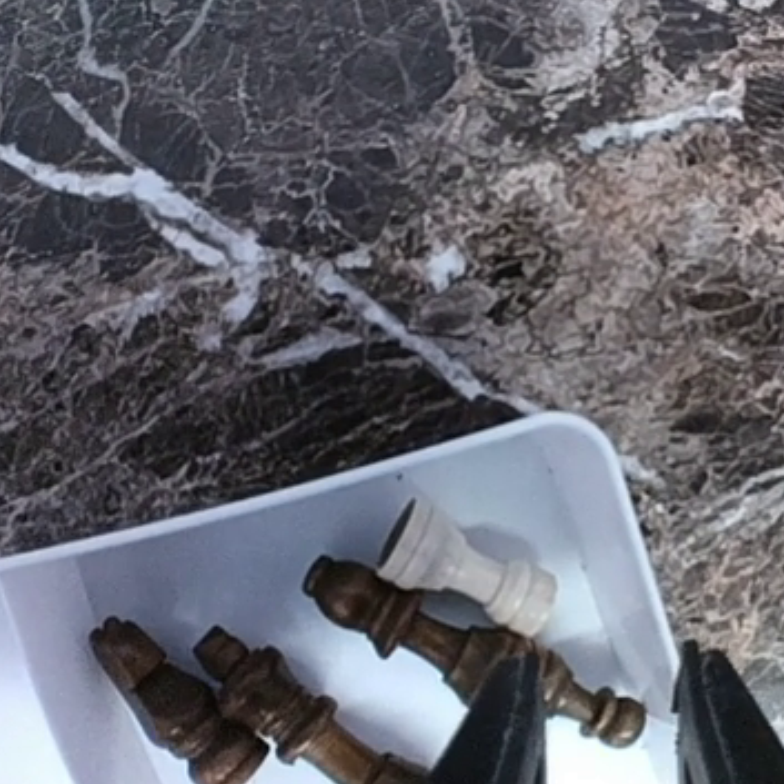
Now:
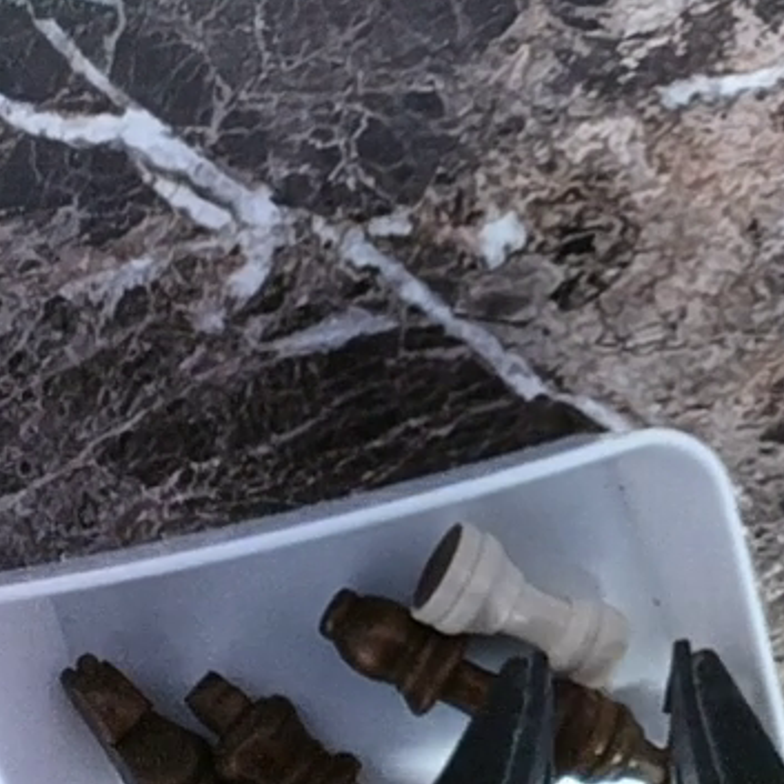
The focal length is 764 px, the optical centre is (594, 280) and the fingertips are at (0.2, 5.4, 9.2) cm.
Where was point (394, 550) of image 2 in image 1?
[360, 520]
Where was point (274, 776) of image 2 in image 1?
[266, 715]
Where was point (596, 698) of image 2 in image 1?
[531, 646]
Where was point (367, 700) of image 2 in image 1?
[342, 648]
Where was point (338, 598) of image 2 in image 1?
[317, 563]
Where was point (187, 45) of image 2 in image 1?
[183, 114]
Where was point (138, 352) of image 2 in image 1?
[152, 368]
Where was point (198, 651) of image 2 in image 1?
[204, 607]
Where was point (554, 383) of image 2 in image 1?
[491, 385]
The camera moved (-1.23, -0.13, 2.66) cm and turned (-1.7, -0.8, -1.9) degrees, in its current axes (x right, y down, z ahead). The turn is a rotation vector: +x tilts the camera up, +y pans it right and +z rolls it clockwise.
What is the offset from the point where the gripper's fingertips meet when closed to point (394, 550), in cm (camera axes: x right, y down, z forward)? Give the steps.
In image 1: (360, 520)
Lens distortion: large, but it has little effect on this depth
With the camera's turn undone = (360, 520) rotated by (1.7, 0.8, 1.9) degrees = (366, 487)
Parallax in y = 487 − 550 = -63 px
Pixels from centre = 487 − 280 = 207 px
Depth = (focal length × move down − pixels from centre × move ahead) ÷ parallax = (764 × (-0.13) − 207 × 2.66) ÷ (-63) = (-99.32 − 550.62) ÷ (-63) = -649.94 ÷ (-63) = 10.3 cm
Right of the camera ≈ -2.9 cm
Down from the camera ≈ 3.9 cm
From the fingertips = (right, down, depth) − fingertips = (-2.9, 3.9, 10.3) − (0.2, 5.4, 9.2) = (-3.1, -1.5, 1.1) cm
Is that point where the fingertips would close? no
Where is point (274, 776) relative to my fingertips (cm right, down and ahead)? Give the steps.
In image 1: (266, 715)
Lens distortion: too large to triangulate
Depth by eye ≈ 8.7 cm
Right of the camera ≈ -4.6 cm
Down from the camera ≈ 7.1 cm
From the fingertips = (right, down, depth) − fingertips = (-4.6, 7.1, 8.7) − (0.2, 5.4, 9.2) = (-4.8, 1.7, -0.5) cm
Is that point where the fingertips would close? maybe
